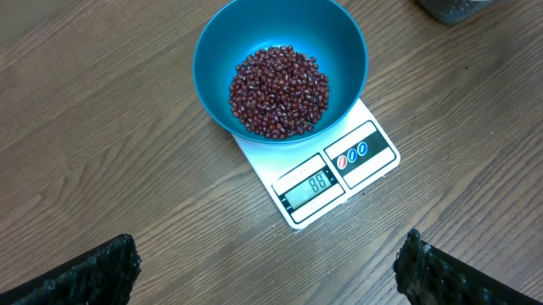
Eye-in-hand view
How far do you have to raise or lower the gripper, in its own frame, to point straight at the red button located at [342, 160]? 7.6 cm down.
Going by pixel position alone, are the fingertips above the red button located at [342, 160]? No.
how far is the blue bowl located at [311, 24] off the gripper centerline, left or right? 4.3 cm to the right.
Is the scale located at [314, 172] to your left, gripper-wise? No.
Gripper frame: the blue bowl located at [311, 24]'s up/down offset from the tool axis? 6.6 cm up.
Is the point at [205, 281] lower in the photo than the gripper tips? Yes.
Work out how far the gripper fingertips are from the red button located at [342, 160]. 24.0 cm.
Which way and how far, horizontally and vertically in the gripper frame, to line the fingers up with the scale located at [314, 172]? 4.8 cm to the right / 8.8 cm down.
